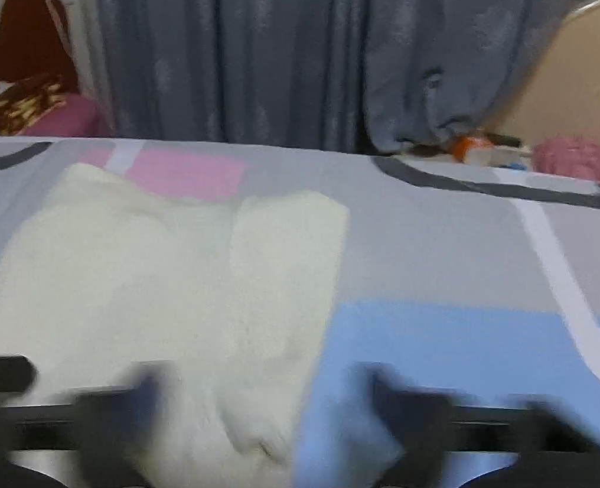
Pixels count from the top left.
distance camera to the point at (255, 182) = 11.6 inches
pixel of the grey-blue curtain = (322, 3)
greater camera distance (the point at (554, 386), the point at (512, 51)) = the point at (512, 51)
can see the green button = no
